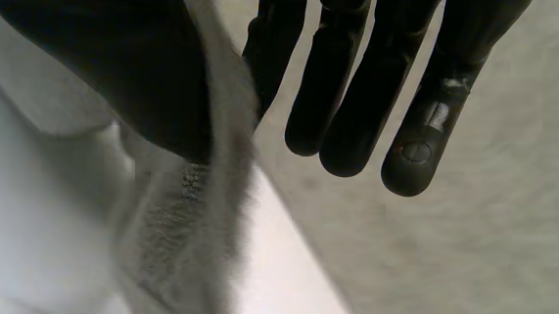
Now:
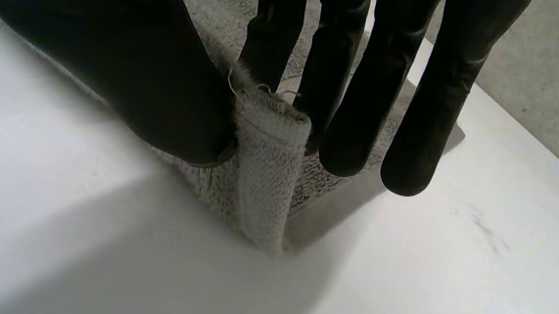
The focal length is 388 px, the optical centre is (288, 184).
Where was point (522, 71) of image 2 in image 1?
[344, 252]
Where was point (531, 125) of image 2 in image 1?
[344, 295]
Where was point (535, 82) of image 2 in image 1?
[352, 263]
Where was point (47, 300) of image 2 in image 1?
out of view
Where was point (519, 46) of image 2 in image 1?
[345, 232]
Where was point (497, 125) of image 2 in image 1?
[309, 297]
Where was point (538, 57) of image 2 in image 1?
[356, 245]
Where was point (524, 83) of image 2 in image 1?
[344, 261]
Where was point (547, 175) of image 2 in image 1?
out of view
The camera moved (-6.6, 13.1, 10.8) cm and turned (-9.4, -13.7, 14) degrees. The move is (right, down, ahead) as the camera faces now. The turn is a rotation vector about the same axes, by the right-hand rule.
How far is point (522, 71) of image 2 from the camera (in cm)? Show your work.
Same point in image 1: (344, 252)
Lens distortion: small
Corrected for the turn = (344, 252) rotated by (9.4, 13.7, -14) degrees = (450, 162)
Shift in y = 162 - 71 = 91 px
Pixels from centre = 162 - 184 = -22 px
Depth = (focal length × move down - pixels from centre × move ahead) / shift = (388 × 13.1 - (-22) × 10.8) / 91 = (5082.8 - (-237.6)) / 91 = 5320.4 / 91 = 58.5 cm
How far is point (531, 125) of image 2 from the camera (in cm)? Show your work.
Same point in image 1: (344, 295)
Lens distortion: small
Corrected for the turn = (344, 295) rotated by (9.4, 13.7, -14) degrees = (459, 206)
Shift in y = 206 - 125 = 81 px
Pixels from centre = 206 - 184 = 22 px
Depth = (focal length × move down - pixels from centre × move ahead) / shift = (388 × 13.1 - 22 × 10.8) / 81 = (5082.8 - 237.6) / 81 = 4845.2 / 81 = 59.8 cm
